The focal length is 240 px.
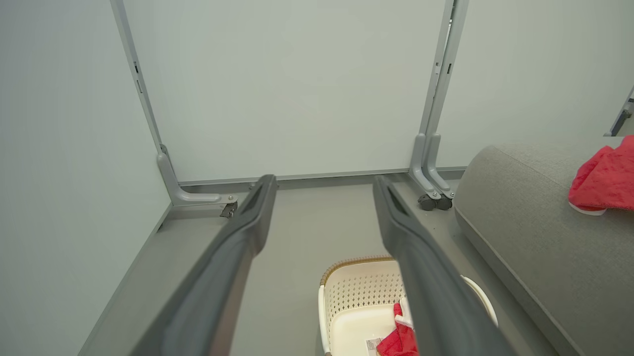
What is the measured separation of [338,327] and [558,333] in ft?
1.41

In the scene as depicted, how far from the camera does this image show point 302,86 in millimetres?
821

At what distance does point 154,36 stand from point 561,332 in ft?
3.90

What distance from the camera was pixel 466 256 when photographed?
0.73m

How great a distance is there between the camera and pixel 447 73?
86.8cm

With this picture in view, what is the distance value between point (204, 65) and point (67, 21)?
0.35 metres

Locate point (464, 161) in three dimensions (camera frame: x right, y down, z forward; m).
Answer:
(0.643, -0.033, 1.059)

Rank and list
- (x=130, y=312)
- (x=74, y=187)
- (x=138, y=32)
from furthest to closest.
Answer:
(x=138, y=32)
(x=130, y=312)
(x=74, y=187)

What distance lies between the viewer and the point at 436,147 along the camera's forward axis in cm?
98.9

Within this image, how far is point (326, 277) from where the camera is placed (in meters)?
0.48

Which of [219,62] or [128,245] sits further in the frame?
[219,62]

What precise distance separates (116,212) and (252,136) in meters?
0.46

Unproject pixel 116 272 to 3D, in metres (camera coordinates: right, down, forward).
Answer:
(-0.456, 0.234, 0.527)

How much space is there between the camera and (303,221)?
863mm

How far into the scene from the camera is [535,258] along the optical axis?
1.576 ft

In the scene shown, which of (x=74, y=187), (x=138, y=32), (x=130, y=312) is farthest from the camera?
(x=138, y=32)

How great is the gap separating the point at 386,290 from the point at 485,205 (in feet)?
1.11

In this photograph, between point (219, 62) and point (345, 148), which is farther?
point (345, 148)

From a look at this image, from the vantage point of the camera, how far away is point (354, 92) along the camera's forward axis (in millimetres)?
857

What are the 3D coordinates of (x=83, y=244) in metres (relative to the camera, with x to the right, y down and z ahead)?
(-0.452, 0.145, 0.444)

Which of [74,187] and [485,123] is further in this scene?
[485,123]

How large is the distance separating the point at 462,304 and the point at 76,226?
616 mm

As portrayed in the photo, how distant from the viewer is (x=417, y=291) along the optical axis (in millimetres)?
68
